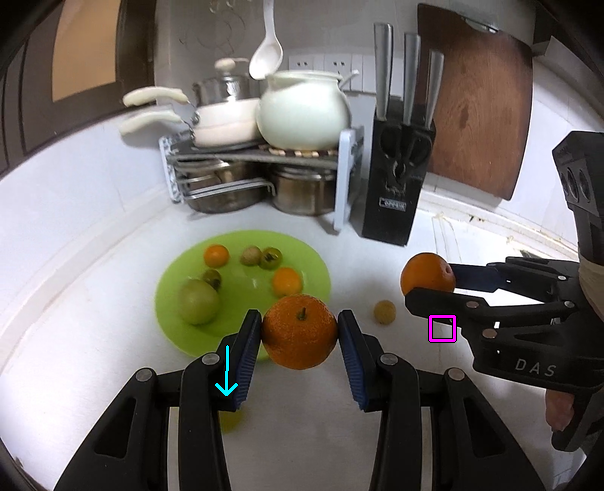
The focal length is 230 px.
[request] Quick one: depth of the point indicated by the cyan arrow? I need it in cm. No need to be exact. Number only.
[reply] 6
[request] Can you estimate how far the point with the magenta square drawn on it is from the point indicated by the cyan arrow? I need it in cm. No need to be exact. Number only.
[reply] 26
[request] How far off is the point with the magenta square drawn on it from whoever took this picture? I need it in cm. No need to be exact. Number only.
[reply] 24
